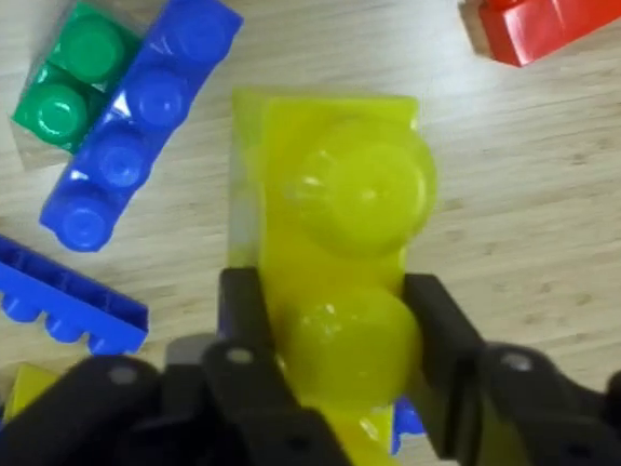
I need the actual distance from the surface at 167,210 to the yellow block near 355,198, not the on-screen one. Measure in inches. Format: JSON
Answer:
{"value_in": 14.7}
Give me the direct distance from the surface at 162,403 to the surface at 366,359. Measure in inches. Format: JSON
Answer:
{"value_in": 1.9}
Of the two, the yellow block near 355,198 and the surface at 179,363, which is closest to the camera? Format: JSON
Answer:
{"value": "surface at 179,363"}
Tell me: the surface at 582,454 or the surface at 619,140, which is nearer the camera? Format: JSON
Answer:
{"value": "surface at 582,454"}
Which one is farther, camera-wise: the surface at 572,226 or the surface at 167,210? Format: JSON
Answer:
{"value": "surface at 572,226"}
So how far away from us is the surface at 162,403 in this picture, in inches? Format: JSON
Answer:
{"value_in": 4.7}
